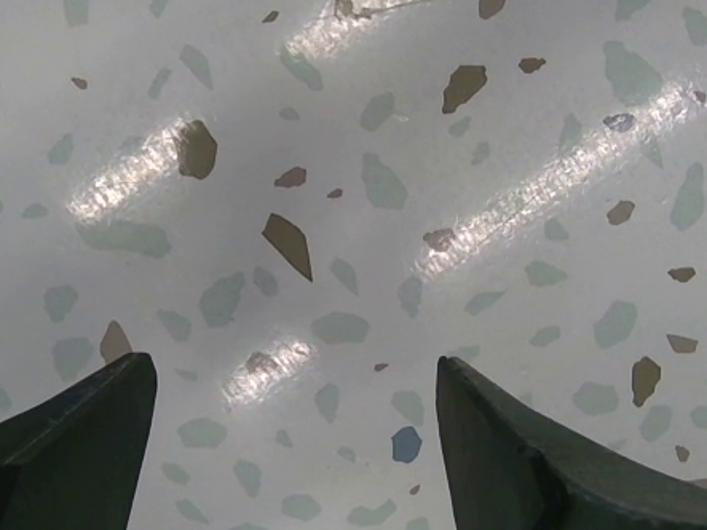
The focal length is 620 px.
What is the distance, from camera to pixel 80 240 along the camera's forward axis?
209 mm

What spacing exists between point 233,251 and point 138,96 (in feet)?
0.20

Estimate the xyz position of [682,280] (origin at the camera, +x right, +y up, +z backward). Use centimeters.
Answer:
(12.2, -0.6, -23.6)

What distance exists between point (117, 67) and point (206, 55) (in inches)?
1.14

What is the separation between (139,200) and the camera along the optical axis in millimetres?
207

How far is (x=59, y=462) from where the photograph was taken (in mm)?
92

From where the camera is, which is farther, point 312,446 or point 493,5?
point 312,446

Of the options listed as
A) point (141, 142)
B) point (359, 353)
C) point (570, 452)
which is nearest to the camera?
point (570, 452)

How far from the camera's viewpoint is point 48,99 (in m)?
0.20

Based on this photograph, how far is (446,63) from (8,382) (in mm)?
191

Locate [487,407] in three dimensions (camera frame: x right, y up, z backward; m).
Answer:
(0.023, -0.024, -0.108)

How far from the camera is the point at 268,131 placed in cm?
20.6

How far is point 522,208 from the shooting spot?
8.75 inches

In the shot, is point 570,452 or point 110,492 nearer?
point 570,452

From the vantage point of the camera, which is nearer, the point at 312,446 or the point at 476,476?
the point at 476,476

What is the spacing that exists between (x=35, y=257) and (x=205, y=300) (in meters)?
0.06

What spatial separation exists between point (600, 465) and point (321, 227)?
0.14 m

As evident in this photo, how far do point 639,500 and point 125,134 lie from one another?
183mm

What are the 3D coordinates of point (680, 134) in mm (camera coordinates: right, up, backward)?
(114, 46, -221)

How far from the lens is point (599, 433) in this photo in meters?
0.25

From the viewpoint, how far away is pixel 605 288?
234 millimetres

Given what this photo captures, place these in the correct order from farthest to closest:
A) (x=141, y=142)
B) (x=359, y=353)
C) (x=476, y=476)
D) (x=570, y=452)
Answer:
(x=359, y=353) → (x=141, y=142) → (x=476, y=476) → (x=570, y=452)

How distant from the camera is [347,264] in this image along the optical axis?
0.22m
